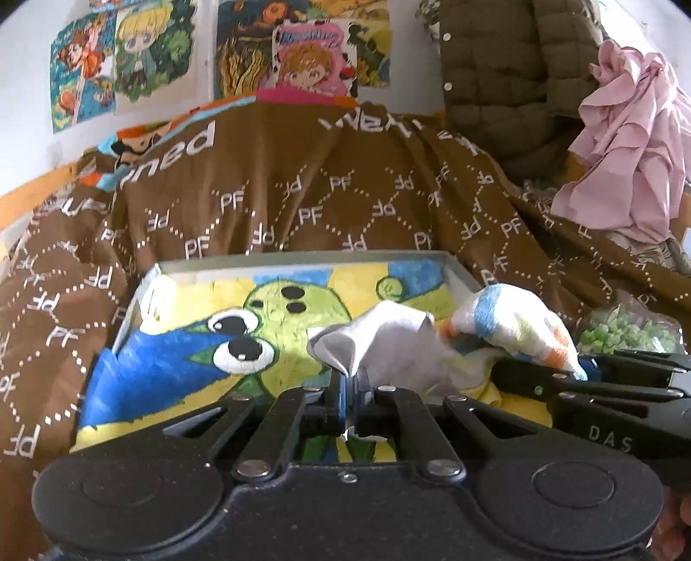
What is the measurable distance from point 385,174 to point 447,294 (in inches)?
8.43

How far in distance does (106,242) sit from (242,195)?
0.197 metres

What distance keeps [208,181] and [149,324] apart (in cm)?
21.9

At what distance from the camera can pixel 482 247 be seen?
0.383m

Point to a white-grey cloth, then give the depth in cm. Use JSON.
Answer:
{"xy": [380, 341], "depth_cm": 16.6}

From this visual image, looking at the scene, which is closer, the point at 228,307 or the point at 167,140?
the point at 228,307

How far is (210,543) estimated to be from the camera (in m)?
0.037

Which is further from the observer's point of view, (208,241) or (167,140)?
(167,140)

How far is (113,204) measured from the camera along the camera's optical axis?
401 millimetres

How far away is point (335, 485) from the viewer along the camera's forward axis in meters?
0.055

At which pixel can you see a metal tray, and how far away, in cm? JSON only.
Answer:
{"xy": [302, 257], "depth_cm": 36.1}

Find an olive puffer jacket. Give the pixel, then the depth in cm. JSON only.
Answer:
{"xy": [505, 73], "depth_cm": 53.2}

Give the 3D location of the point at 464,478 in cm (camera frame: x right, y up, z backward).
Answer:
(2.3, -3.6, -5.5)

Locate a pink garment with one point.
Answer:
[626,142]

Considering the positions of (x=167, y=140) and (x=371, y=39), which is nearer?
(x=167, y=140)

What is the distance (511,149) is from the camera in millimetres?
584

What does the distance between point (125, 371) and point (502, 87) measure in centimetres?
82.8

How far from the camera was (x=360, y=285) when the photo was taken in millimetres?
363

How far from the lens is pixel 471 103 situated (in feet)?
2.039

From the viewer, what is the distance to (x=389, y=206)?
0.433 metres

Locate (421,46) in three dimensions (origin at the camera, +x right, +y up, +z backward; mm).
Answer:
(231, 810, -789)
